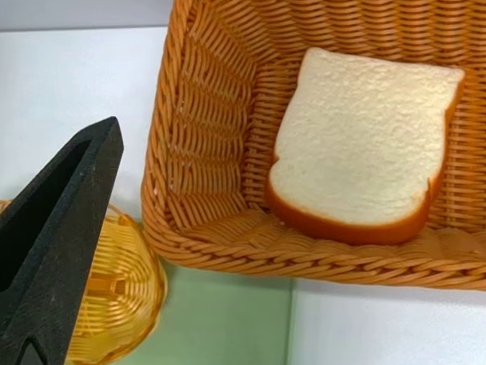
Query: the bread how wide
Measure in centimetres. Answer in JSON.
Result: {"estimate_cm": 10.0}
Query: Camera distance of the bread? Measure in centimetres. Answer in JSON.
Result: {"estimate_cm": 30.2}
